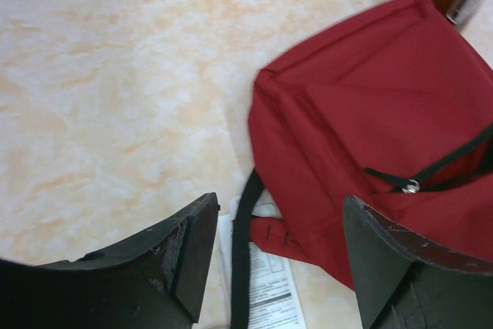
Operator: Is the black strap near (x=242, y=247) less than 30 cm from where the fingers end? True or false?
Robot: True
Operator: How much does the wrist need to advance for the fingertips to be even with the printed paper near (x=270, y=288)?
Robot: Estimated 3.0 cm.
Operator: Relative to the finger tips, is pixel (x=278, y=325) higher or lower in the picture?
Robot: In the picture, pixel (x=278, y=325) appears lower than the finger tips.
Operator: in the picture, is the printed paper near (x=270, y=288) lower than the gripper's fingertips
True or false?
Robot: True.
